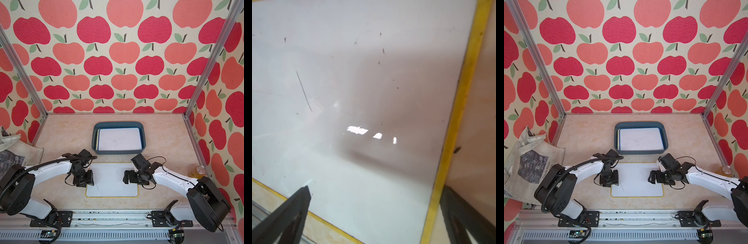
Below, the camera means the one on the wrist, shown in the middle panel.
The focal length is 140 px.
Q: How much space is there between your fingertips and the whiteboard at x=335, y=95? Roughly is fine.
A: approx. 3 in
